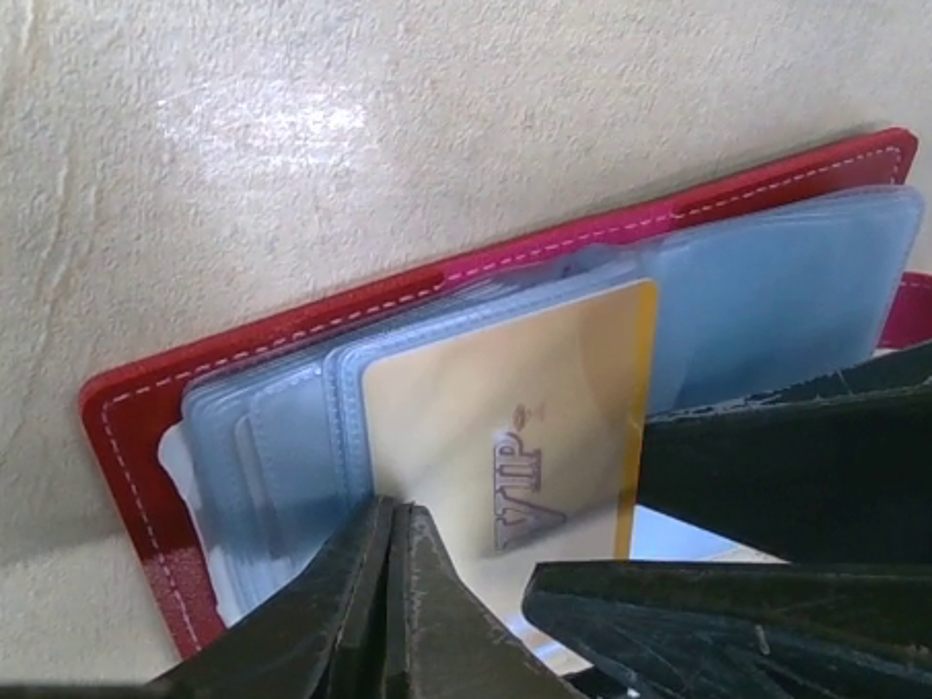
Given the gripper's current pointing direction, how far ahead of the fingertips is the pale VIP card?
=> 1.6 cm more.
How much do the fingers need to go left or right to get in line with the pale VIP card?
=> Best guess: 2.0 cm right.
